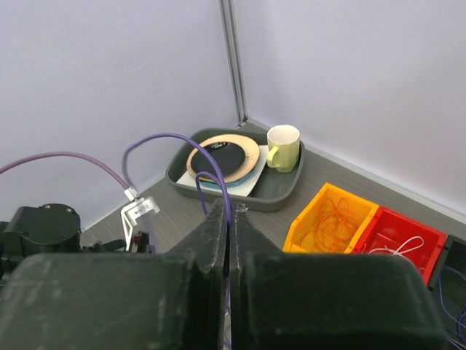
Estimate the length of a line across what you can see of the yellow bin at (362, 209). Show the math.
Actual size ≈ 11.8 cm
Edge pixels: (303, 210), (356, 243)
Apparent size = √((356 − 303)² + (243 − 210)²) = 62 px
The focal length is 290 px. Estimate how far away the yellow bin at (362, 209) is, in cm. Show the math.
Depth = focal length × actual size ÷ apparent size = 290 × 11.8 ÷ 62 = 55.2 cm
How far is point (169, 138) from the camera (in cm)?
89.0
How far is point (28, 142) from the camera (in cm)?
63.3
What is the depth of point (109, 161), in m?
0.79
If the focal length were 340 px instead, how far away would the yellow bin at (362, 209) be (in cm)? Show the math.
Depth = focal length × actual size ÷ apparent size = 340 × 11.8 ÷ 62 = 64.7 cm
